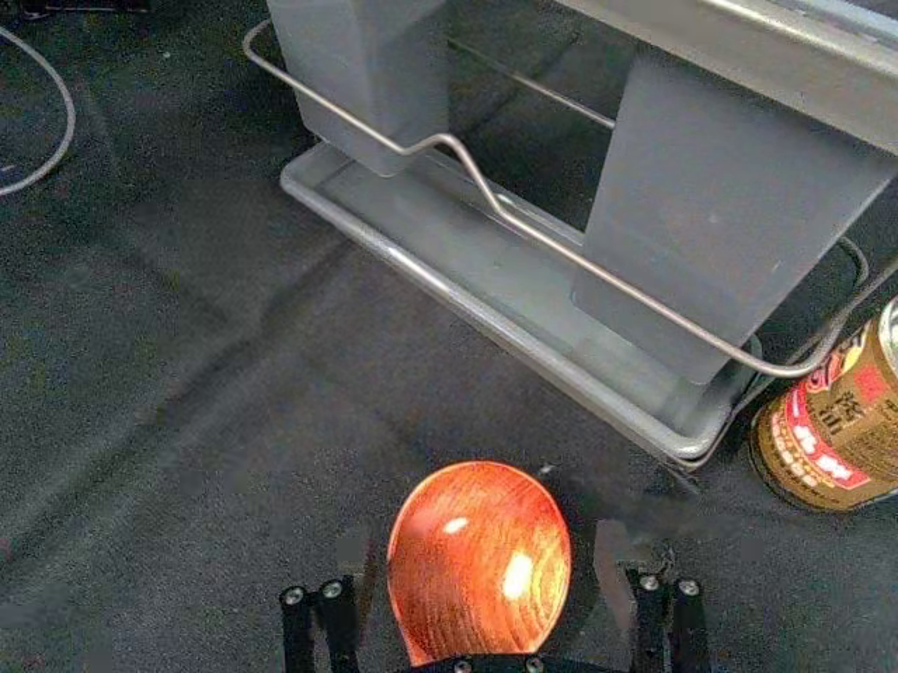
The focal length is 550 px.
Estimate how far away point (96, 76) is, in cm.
33.7
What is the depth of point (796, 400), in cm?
19.3
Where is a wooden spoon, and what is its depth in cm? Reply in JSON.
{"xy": [479, 554], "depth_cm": 19.1}
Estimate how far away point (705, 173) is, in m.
0.134
